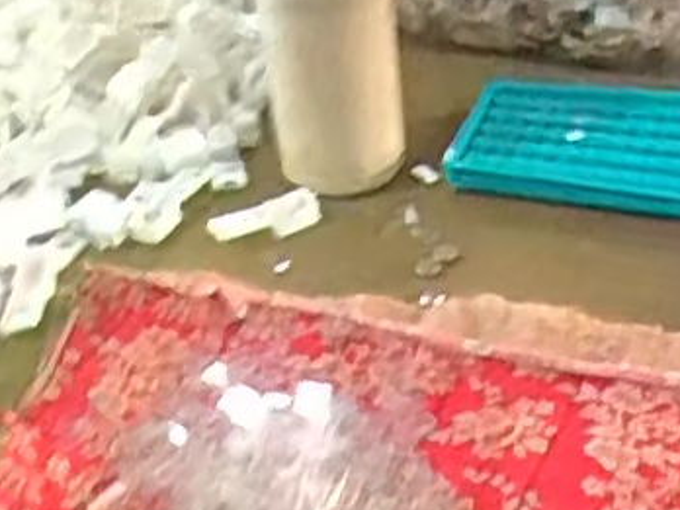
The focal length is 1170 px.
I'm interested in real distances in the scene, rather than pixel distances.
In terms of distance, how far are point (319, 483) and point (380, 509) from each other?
2.5 cm

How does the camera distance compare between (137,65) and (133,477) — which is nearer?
(133,477)

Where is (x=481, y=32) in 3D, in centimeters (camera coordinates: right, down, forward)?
(8.7, -13.7, 71.5)

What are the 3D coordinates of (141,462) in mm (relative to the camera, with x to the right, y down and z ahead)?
(-80, 84, 477)

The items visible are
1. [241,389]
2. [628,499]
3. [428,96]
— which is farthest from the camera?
[428,96]

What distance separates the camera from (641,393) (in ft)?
1.539

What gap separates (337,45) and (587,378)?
20.2 cm

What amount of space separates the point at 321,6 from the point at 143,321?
0.169 metres

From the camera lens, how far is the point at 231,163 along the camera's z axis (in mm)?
641

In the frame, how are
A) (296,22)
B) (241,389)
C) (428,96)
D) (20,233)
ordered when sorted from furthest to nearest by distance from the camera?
(428,96) → (20,233) → (296,22) → (241,389)

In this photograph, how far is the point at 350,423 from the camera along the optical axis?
0.474m

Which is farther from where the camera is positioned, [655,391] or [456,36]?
[456,36]

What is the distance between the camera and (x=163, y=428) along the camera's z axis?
489 millimetres

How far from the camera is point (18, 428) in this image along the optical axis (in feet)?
1.594

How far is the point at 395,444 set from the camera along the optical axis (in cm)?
46.8

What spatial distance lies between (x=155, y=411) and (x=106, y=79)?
25.9cm

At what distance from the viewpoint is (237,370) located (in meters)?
0.509

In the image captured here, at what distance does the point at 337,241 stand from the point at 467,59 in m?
0.201

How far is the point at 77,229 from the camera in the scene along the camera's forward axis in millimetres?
605

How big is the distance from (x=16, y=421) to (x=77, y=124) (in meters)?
0.221

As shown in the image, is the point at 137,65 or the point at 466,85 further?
the point at 466,85

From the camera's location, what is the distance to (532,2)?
2.260 feet

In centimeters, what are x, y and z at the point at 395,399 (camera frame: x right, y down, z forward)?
(2.3, 6.0, 48.7)
